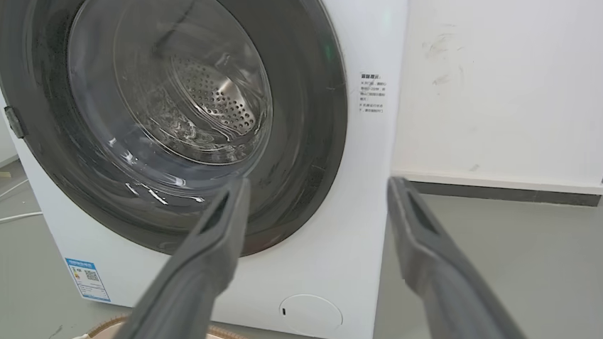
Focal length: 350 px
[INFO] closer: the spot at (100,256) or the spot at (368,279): the spot at (368,279)
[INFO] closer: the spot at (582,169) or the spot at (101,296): the spot at (101,296)
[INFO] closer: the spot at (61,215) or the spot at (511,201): the spot at (61,215)
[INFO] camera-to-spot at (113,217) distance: 22.1 inches
